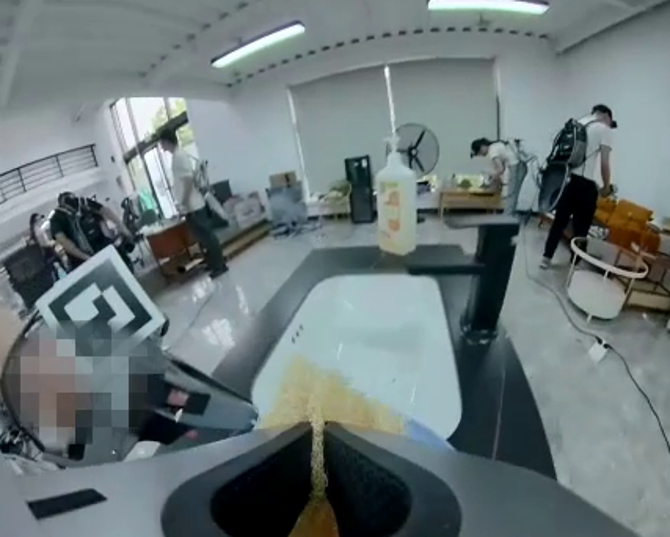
Operator: Between the spot at (322, 258) and the spot at (254, 272), which is at greater depth?
Options: the spot at (254, 272) | the spot at (322, 258)
Robot: the spot at (254, 272)
Operator: From the camera, how far is the spot at (331, 98)?
Options: 354 cm | 532 cm
Robot: 354 cm
Operator: how far away is the spot at (430, 104) from the camera in this shot
Options: 640 cm | 1263 cm | 324 cm
Robot: 324 cm
Operator: Give me the depth of the spot at (339, 317).
Options: 57 cm | 95 cm
Robot: 57 cm
Operator: Is the spot at (521, 344) less than 94 cm away from where the picture was taken?
Options: No | Yes
Robot: No
Operator: distance camera the spot at (272, 263)
Options: 186 cm | 286 cm
Robot: 286 cm
Operator: How far off is the spot at (521, 344) from the spot at (430, 104)?
Options: 610 cm | 360 cm
Robot: 360 cm
Operator: Roughly how far is the spot at (339, 317) from the spot at (322, 258) in the actual scene?
Options: 12 cm | 22 cm | 42 cm
Robot: 22 cm
